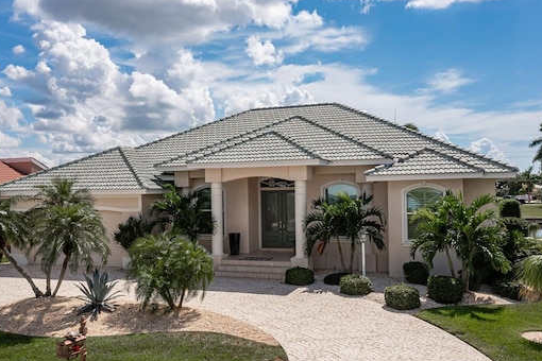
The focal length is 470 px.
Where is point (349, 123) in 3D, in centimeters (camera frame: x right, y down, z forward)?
(361, -263, 2202)

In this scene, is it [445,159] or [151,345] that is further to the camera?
[445,159]

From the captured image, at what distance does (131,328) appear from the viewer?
10850mm

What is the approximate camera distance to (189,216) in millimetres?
18278

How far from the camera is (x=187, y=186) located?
65.8 ft

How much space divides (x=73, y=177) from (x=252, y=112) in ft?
34.0

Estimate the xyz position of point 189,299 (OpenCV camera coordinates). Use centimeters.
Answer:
(-224, 329, 1294)

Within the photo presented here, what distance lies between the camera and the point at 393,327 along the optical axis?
10980 millimetres

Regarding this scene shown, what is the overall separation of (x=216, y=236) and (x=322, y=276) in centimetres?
430

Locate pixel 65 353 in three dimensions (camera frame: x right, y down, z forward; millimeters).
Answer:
(-3094, 2598, 7028)

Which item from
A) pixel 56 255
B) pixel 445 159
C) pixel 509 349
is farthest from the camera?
pixel 445 159

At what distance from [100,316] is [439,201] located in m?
10.2

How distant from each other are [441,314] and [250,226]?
9722 mm

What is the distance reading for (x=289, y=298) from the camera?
13.9m

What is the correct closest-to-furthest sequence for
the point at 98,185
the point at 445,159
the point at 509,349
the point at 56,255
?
1. the point at 509,349
2. the point at 56,255
3. the point at 445,159
4. the point at 98,185

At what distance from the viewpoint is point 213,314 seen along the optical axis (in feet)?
39.0

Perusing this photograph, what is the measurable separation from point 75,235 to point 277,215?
379 inches

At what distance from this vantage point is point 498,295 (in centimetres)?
1387

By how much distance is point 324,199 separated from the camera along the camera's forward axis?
18.3 meters

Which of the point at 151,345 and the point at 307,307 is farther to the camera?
the point at 307,307

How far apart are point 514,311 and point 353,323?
424cm

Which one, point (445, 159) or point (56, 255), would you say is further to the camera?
point (445, 159)

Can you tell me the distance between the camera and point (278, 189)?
20.2 metres
